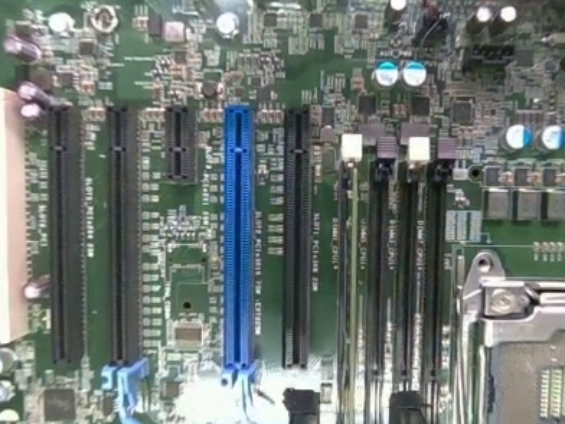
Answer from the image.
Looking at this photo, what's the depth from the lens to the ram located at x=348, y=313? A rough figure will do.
204 mm
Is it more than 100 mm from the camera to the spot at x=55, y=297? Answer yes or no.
yes
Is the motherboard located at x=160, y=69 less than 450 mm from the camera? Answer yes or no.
yes
